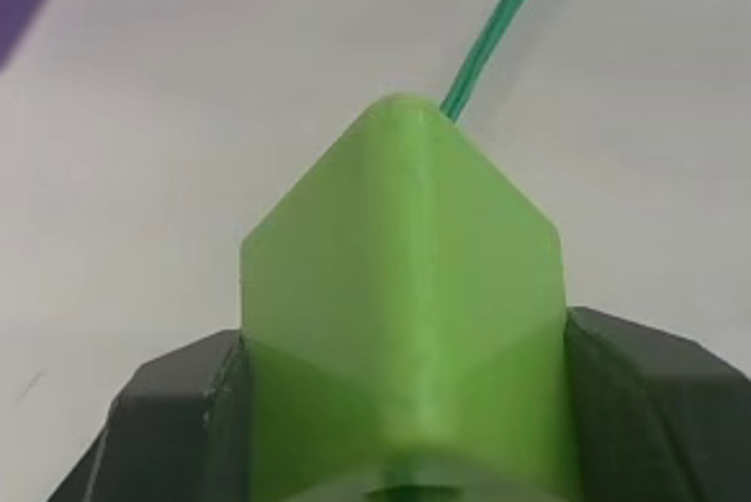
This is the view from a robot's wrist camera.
Q1. What's the minimum gripper opening that fits around the threaded lime block in centimetres? No need to be exact. Say it as you would aloud.
A1. three centimetres

